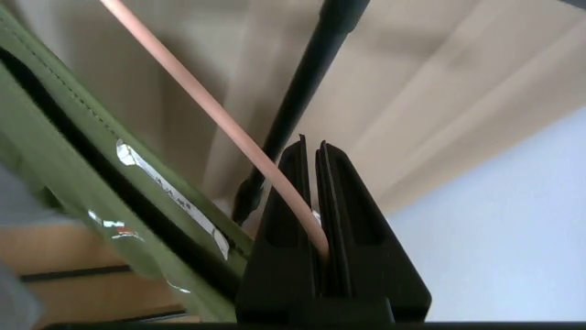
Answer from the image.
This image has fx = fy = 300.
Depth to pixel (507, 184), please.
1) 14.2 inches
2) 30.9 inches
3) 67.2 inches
2)
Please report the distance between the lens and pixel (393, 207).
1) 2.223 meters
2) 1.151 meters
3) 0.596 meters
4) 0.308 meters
2)
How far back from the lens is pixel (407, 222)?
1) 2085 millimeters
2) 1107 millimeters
2)
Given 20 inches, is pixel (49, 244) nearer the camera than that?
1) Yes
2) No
2)
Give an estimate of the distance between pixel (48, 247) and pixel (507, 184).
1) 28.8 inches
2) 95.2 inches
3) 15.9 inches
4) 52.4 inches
4)
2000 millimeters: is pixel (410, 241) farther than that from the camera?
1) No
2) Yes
1)
